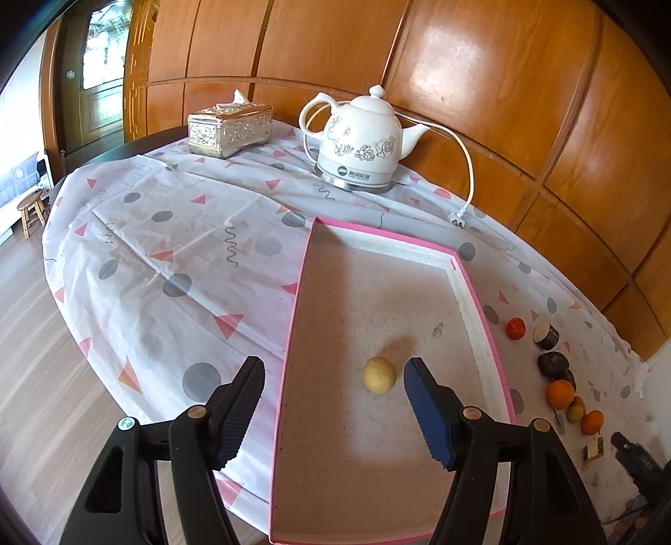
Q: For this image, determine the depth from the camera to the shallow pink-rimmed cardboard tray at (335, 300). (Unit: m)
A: Approx. 0.240 meters.
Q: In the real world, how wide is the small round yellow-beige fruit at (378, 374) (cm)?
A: Approx. 2.5 centimeters.
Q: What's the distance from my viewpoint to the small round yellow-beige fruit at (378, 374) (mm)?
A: Approx. 174 millimeters.
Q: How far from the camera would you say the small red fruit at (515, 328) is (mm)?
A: Approx. 260 millimeters.
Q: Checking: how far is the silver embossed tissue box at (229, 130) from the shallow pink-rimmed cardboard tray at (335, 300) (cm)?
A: Approx. 41.7 centimeters.
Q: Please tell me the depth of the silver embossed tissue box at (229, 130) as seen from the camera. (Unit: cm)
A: Approx. 40.3 centimeters.
